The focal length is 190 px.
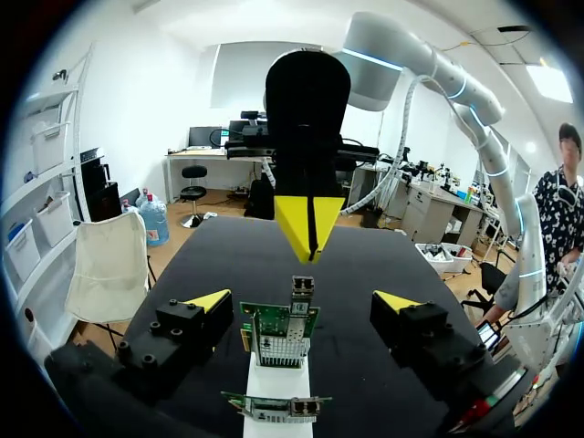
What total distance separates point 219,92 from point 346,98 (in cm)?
319.6

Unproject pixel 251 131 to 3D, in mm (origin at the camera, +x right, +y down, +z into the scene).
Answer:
(-45, -83, 156)

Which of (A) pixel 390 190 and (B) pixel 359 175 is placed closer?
(A) pixel 390 190

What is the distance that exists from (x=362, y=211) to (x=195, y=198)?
6.720 ft

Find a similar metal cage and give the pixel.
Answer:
(294, 404)

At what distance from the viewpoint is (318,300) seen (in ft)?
1.11

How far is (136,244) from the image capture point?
715mm

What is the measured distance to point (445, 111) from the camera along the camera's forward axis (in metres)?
2.18

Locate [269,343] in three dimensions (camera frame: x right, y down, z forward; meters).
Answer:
(-0.031, 0.120, 0.164)

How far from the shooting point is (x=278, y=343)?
163mm

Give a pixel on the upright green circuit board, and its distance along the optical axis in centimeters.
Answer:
(278,333), 15.6 centimeters

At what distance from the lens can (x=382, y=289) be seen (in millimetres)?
375

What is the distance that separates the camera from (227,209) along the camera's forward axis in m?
2.42

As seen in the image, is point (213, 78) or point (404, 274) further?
point (213, 78)

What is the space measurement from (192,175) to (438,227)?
9.097 ft

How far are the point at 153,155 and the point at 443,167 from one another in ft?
13.73

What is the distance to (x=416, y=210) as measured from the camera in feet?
5.67

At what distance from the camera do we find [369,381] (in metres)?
0.19

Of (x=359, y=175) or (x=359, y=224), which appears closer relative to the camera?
(x=359, y=224)
